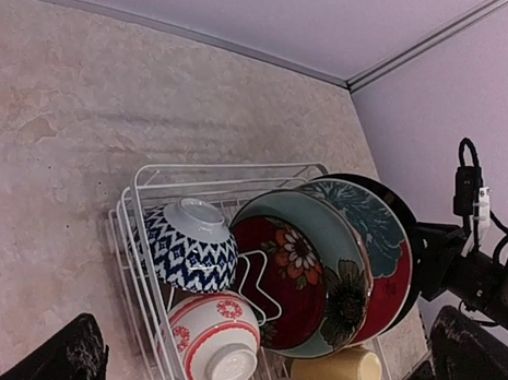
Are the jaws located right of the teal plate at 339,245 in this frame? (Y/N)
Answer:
N
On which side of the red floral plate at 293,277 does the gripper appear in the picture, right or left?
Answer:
left
